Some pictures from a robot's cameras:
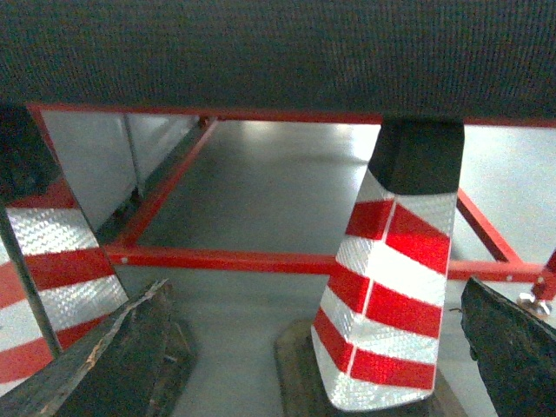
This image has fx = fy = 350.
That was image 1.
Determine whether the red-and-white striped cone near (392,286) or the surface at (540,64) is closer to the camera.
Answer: It looks like the surface at (540,64) is nearer.
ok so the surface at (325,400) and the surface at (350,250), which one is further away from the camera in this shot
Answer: the surface at (325,400)
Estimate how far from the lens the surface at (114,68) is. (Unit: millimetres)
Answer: The camera is 122 millimetres from the surface at (114,68).
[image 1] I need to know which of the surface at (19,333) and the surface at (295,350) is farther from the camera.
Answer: The surface at (295,350) is the farther one.
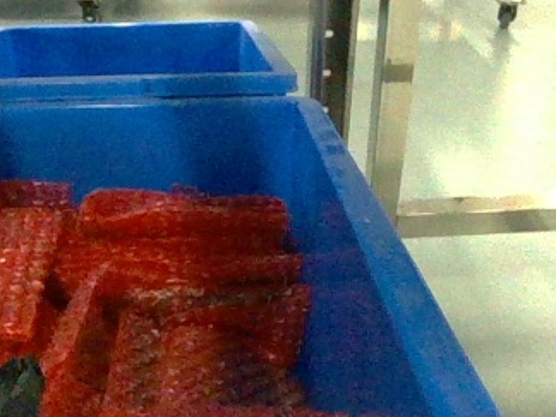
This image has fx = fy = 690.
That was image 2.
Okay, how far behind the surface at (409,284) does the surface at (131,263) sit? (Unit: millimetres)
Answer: By about 171 millimetres.
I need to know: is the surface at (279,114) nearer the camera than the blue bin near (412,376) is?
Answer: no
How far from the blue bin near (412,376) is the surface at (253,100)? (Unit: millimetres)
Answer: Around 347 millimetres, point to point.
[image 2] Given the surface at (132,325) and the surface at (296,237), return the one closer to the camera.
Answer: the surface at (132,325)
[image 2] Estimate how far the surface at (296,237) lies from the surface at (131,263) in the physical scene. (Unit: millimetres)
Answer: Best guess: 111 millimetres.
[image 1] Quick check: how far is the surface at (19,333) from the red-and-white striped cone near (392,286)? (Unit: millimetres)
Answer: Looks like 529 millimetres.
